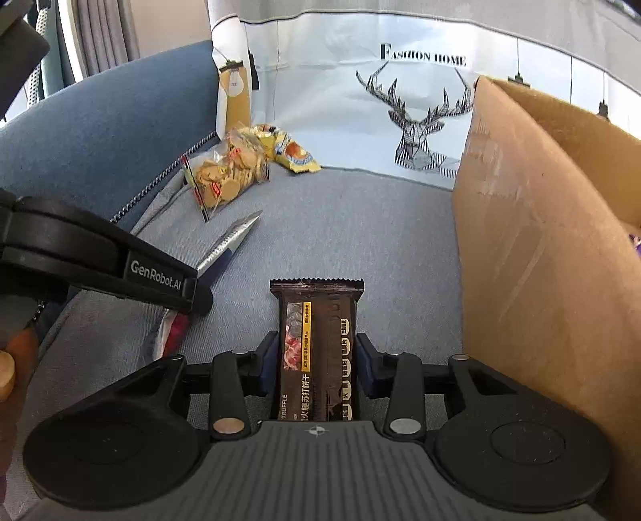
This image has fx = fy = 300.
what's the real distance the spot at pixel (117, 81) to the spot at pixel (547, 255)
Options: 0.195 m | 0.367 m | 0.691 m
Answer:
0.367 m
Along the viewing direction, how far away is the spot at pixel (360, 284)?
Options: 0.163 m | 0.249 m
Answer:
0.163 m
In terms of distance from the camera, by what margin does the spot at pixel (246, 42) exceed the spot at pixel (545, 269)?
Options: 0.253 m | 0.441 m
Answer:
0.253 m
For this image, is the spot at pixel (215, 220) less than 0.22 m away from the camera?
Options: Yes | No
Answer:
No
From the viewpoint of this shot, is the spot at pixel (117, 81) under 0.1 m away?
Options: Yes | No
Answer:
No
